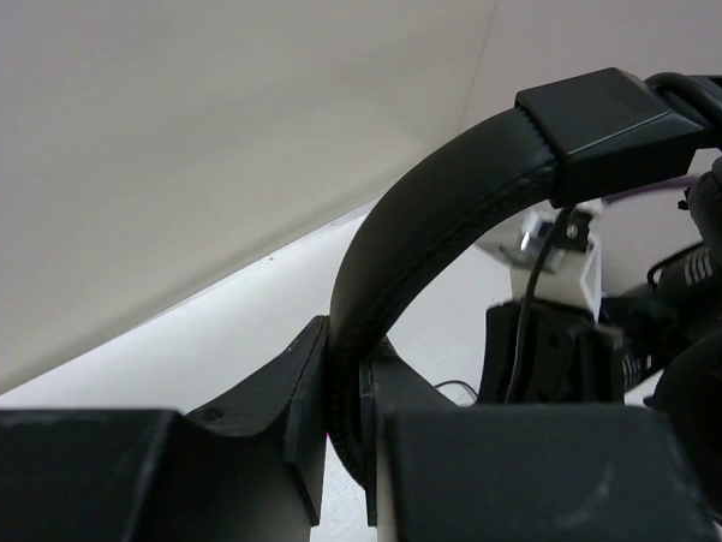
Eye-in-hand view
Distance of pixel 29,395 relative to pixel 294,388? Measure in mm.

They're about 685mm apart.

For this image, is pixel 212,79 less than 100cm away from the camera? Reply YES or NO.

YES

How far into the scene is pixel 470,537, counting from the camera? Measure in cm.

Estimated at 2.9cm.

